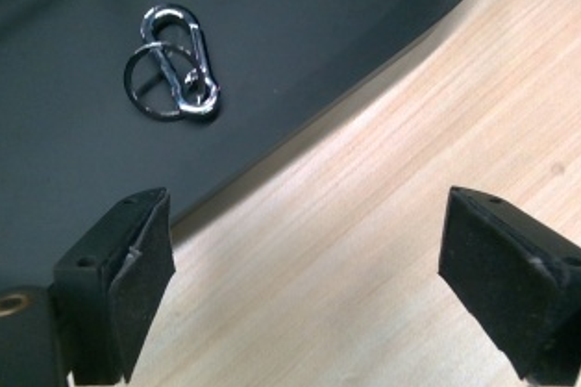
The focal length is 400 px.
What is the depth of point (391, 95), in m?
0.17
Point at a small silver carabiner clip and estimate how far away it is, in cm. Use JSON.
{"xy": [193, 108], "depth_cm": 15.9}
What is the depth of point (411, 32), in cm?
17.6
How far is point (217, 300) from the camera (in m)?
0.15
